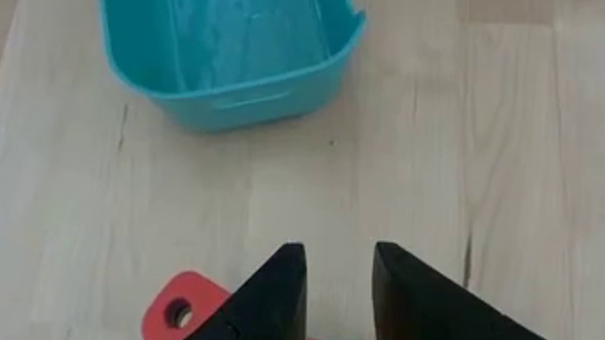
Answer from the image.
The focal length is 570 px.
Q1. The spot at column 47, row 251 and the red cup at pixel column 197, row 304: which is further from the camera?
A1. The spot at column 47, row 251.

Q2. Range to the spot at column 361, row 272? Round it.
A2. 10 inches.

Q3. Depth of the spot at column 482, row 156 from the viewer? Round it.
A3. 10 inches.

